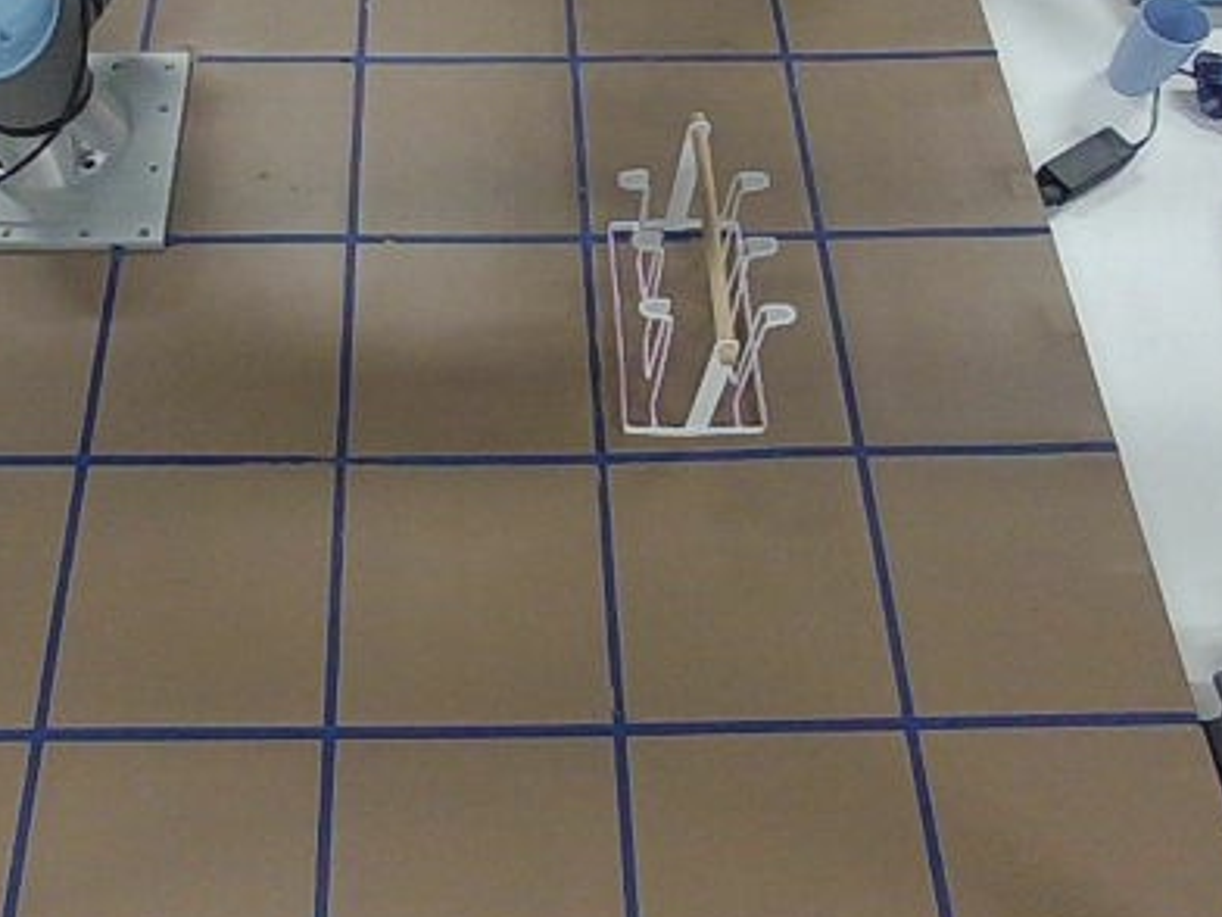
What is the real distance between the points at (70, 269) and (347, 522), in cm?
39.5
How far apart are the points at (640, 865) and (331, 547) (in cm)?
35.9
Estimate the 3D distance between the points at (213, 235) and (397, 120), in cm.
23.7
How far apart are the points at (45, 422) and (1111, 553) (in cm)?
97.0
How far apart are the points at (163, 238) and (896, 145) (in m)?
0.78
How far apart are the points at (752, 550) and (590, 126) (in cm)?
48.5
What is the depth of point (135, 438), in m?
1.08
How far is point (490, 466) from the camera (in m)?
1.06
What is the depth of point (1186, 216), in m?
1.28
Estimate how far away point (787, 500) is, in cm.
103.7
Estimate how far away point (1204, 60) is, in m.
1.34
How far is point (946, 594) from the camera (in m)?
1.00
